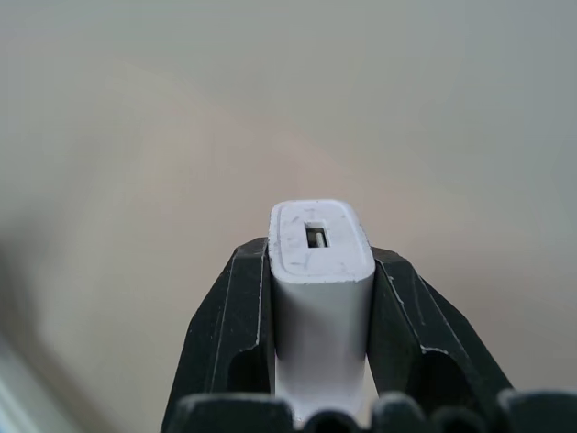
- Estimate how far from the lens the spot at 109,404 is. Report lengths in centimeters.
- roughly 21.0 cm
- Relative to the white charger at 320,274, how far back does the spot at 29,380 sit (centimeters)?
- roughly 14.7 cm
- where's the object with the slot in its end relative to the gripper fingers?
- between the two fingers
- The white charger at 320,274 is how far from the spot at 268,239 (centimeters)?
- roughly 2.0 cm
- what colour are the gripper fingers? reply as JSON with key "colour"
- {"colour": "black"}
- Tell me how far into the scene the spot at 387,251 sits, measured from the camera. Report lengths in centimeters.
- roughly 8.5 cm
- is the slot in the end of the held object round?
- no, it's rectangular
